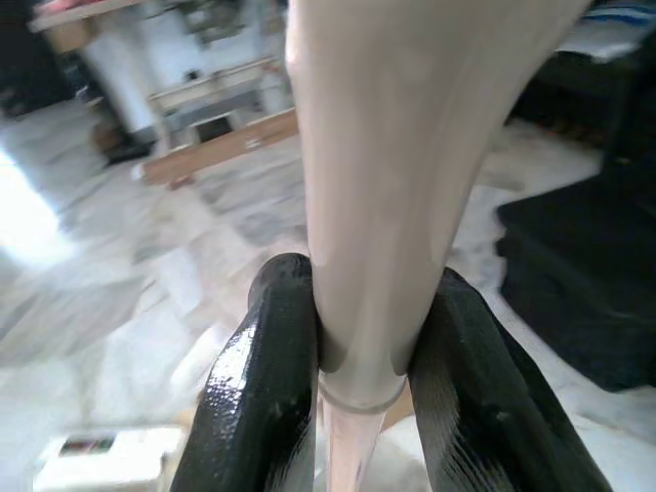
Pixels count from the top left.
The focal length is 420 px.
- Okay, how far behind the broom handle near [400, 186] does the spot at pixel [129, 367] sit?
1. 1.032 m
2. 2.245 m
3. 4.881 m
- 1. 1.032 m
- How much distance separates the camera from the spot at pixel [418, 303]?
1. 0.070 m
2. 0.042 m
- 1. 0.070 m
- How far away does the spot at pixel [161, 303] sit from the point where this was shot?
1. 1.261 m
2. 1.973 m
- 1. 1.261 m
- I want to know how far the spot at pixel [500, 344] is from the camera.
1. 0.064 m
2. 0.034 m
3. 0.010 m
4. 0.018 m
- 1. 0.064 m
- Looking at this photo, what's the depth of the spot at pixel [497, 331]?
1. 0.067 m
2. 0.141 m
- 1. 0.067 m
